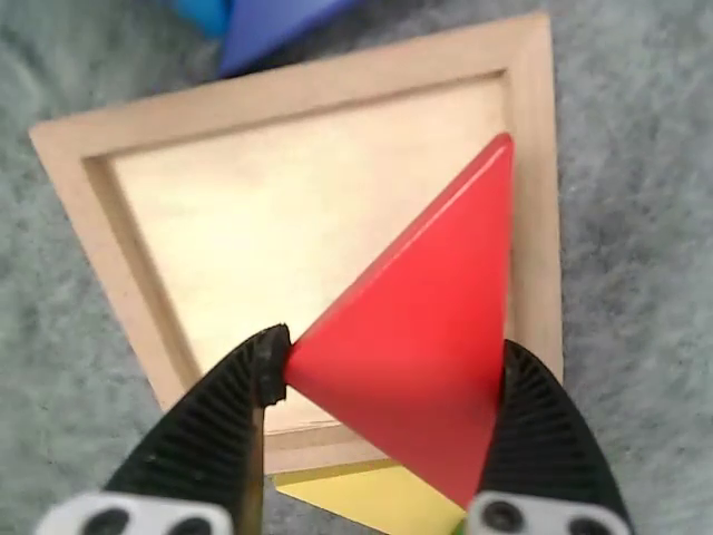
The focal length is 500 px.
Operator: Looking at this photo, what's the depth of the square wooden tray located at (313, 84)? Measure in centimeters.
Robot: The camera is 11.8 centimeters from the square wooden tray located at (313, 84).
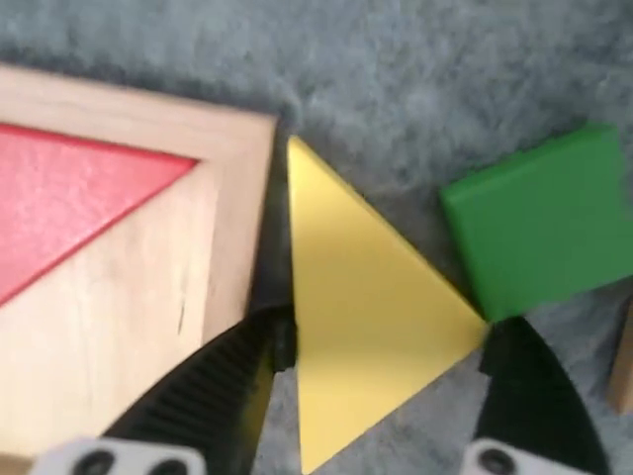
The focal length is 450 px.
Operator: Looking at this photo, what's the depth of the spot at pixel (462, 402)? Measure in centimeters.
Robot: The camera is 12.8 centimeters from the spot at pixel (462, 402).
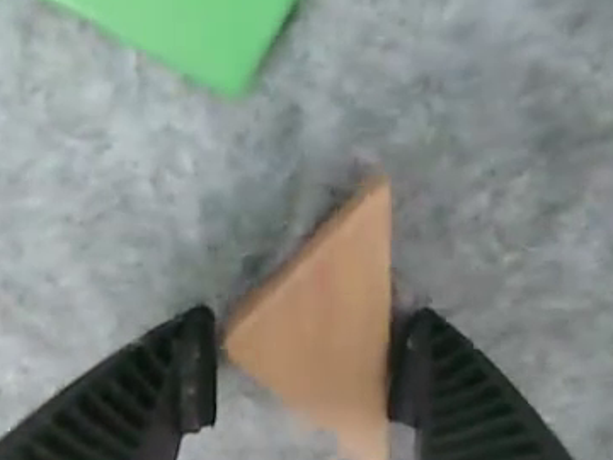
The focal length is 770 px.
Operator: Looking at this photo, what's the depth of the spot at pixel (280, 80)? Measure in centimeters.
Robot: The camera is 10.8 centimeters from the spot at pixel (280, 80).
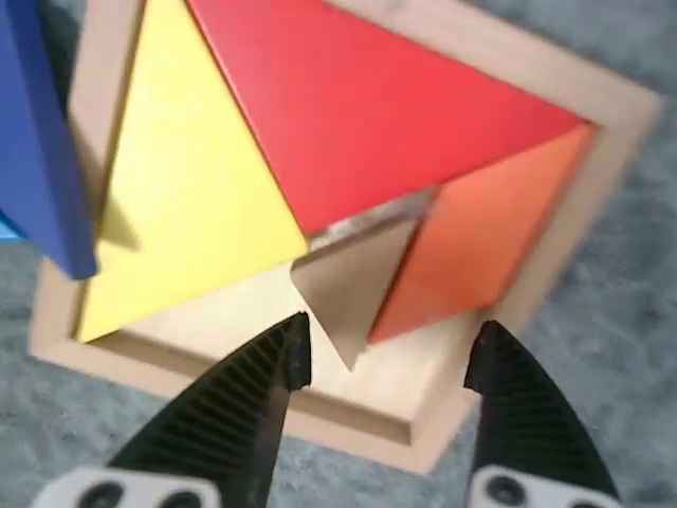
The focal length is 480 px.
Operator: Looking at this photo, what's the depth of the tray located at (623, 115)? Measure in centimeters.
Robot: The camera is 10.5 centimeters from the tray located at (623, 115).
